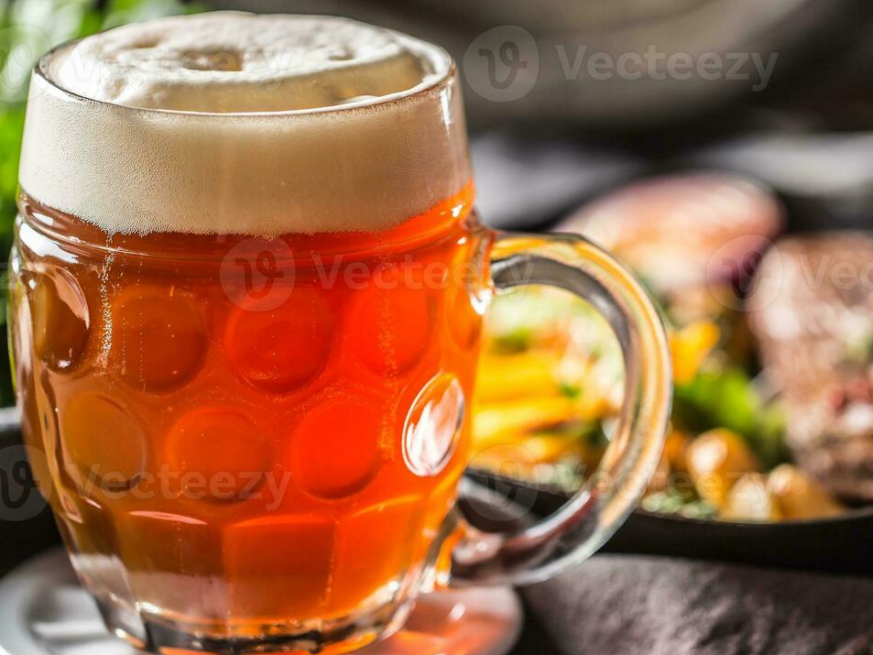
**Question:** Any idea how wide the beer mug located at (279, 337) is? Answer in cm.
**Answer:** Approx. 13.6 centimeters.

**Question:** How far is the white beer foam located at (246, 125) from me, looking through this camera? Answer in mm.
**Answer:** Approx. 414 millimeters.

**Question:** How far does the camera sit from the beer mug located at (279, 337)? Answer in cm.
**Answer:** Approx. 42.1 centimeters.

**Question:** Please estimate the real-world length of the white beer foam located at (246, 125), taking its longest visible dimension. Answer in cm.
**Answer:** Approx. 8.9 centimeters.

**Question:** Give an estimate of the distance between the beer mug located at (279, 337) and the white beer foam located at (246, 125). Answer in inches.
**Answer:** Approx. 1.7 inches.

